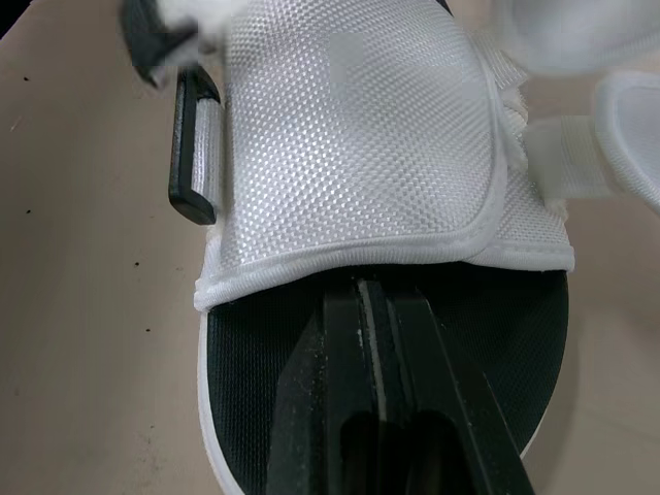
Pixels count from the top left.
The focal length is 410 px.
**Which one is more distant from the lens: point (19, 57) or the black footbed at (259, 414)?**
Point (19, 57).

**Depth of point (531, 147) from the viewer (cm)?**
Approximately 11 cm.

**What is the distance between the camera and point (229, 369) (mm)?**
Approximately 89 mm.

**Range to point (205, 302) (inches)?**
Approximately 4 in.

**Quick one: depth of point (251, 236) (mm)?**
Approximately 84 mm.

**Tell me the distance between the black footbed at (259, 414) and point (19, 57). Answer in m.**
Approximately 0.19 m.

